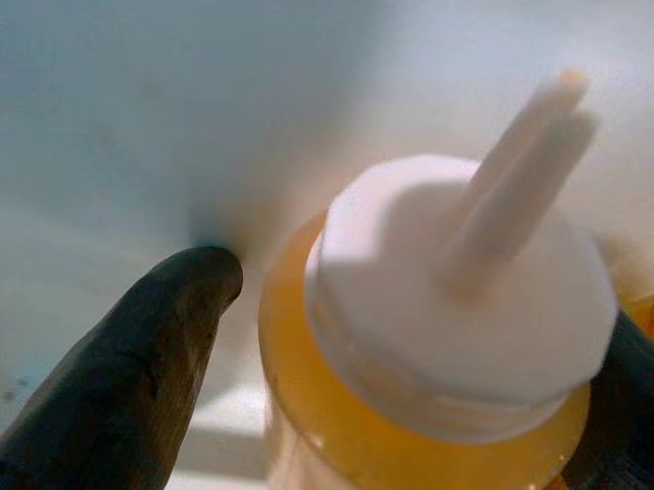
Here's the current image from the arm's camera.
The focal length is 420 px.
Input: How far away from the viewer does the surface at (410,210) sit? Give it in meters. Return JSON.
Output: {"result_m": 0.061}
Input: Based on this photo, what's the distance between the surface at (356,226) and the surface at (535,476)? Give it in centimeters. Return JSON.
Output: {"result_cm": 4.7}
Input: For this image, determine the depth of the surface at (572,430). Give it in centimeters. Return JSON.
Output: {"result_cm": 6.5}
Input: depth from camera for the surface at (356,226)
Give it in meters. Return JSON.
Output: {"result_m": 0.060}
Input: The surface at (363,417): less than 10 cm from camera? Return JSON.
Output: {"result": true}
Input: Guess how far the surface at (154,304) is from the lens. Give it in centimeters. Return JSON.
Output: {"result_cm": 6.7}
